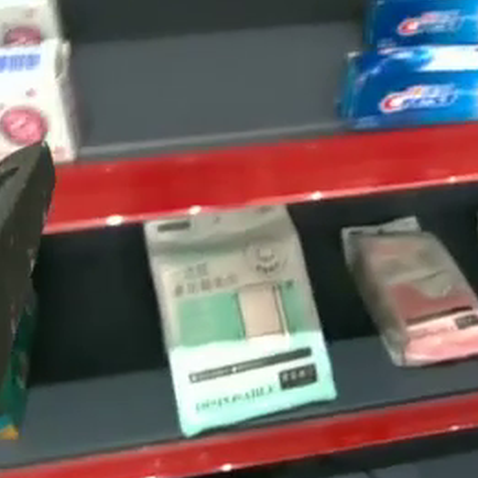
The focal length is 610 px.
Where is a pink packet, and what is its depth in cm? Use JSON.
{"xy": [418, 293], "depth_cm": 72.4}
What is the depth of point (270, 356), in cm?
64.8
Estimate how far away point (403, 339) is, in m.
0.69
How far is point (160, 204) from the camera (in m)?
0.38
